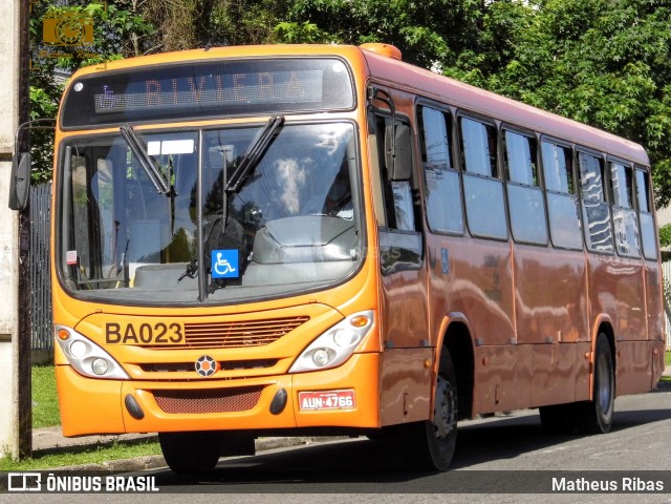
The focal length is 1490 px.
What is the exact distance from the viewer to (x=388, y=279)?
10.9 metres

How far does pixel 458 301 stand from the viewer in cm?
1261

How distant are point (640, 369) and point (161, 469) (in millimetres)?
7657

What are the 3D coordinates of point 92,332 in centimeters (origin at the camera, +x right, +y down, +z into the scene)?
(-180, 59, 1105)

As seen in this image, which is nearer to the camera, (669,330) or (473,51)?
(473,51)

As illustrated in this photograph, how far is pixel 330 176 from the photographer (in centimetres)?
1085

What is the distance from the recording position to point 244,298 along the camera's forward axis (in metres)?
10.6

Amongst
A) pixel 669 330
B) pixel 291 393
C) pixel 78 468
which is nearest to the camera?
pixel 291 393

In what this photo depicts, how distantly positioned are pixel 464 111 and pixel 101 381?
4386 millimetres

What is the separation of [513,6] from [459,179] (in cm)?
1489

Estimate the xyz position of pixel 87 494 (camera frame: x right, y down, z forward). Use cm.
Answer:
(-191, 186, 1145)

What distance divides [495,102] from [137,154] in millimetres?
4517

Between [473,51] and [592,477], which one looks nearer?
[592,477]

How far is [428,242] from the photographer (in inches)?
474

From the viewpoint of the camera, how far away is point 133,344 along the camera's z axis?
10.9 m

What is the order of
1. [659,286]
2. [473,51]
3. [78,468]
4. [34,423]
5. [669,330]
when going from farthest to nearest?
[669,330], [473,51], [659,286], [34,423], [78,468]

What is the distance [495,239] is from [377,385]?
3617 millimetres

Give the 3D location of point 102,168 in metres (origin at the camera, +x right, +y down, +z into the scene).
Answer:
(-1.78, -0.64, 11.36)

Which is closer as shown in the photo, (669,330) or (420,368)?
(420,368)

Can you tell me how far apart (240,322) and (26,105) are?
404cm

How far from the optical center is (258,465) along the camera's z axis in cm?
1364

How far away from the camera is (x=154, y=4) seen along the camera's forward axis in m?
26.1

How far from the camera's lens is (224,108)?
11094 mm
